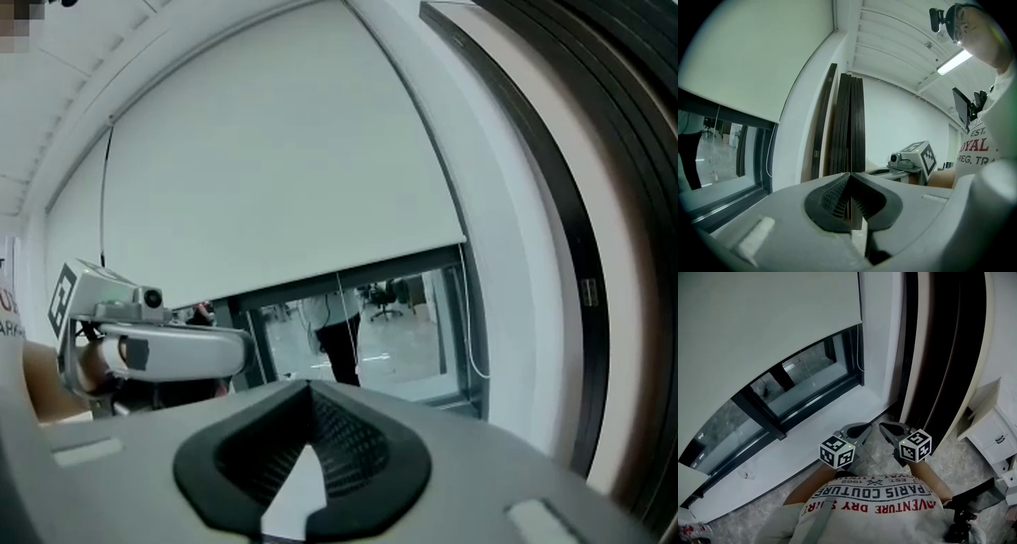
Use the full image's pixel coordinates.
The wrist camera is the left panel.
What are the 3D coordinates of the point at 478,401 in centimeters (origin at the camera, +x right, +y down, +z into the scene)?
(52.5, 46.1, 64.4)

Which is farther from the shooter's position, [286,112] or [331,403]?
[286,112]

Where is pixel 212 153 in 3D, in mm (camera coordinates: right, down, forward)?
(-487, -477, 688)

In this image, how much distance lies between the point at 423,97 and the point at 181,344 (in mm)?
810

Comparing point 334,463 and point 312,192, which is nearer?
point 334,463

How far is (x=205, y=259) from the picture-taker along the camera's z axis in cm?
67.8

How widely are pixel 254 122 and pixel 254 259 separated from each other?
1.738 ft

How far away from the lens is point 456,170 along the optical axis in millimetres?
543

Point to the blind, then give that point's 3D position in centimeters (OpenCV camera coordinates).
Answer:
[279, 164], at (-19.2, -36.8, 66.5)

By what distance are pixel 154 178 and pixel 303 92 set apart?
749 mm

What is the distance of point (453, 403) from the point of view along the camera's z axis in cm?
76.3

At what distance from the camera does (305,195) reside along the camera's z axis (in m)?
0.66

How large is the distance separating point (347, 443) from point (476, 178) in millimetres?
594

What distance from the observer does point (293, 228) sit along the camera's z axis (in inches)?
25.73

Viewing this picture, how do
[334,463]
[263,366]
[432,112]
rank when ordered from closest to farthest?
1. [334,463]
2. [432,112]
3. [263,366]

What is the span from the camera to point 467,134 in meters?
0.43

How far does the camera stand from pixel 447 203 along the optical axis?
2.052 feet

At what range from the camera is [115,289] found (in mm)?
120
